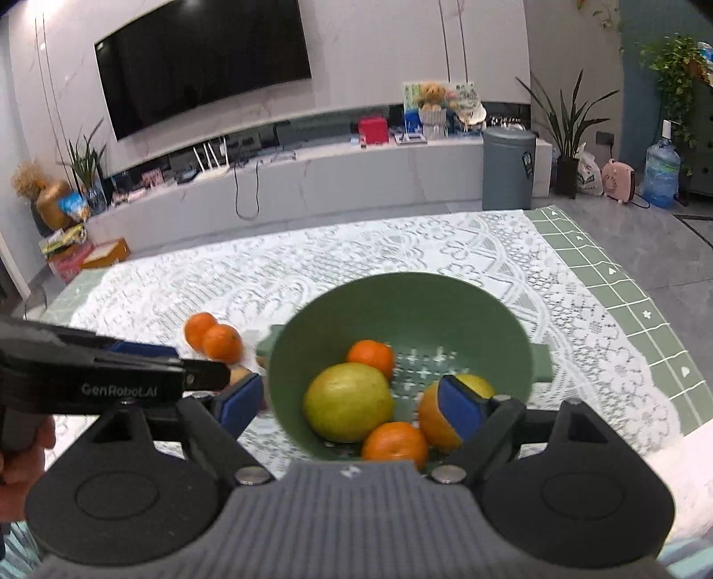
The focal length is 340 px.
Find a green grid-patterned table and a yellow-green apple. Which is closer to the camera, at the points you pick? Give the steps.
Green grid-patterned table: pixel (623, 276), depth: about 36.5 cm
Yellow-green apple: pixel (347, 401), depth: about 23.4 cm
Depths: 23.4 < 36.5
Closer to the camera: yellow-green apple
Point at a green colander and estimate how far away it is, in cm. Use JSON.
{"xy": [400, 302], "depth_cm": 31.4}
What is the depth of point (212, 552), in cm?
3.4
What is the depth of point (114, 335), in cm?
43.0
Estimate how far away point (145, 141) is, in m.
1.554
